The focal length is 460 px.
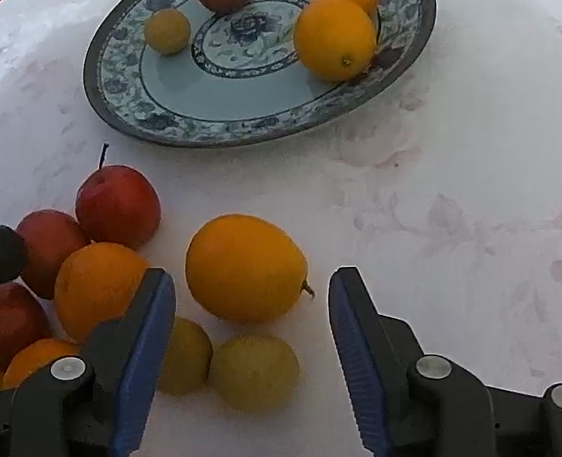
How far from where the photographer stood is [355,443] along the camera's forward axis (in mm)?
123

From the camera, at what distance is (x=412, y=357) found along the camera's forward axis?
85 mm

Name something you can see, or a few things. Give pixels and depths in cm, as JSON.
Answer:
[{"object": "plate", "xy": [104, 107], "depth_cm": 19.1}]

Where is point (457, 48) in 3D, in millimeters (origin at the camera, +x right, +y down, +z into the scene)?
(82, -79, 189)

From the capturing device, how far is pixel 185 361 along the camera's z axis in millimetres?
128

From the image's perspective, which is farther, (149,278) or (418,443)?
(149,278)

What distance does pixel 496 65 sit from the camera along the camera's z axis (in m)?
0.178

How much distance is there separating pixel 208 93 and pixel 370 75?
0.240 ft

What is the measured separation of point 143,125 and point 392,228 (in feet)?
0.359

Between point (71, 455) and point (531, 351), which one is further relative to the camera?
point (531, 351)

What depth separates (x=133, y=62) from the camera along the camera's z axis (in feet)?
0.724

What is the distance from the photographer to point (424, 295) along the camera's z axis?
141 mm

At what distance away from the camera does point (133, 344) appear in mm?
88

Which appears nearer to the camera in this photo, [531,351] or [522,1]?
[531,351]

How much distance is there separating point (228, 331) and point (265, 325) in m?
0.013

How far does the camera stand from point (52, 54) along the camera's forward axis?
25.9 centimetres

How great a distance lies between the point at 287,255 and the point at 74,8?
0.274m

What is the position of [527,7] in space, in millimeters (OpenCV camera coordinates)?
(128, -107, 192)
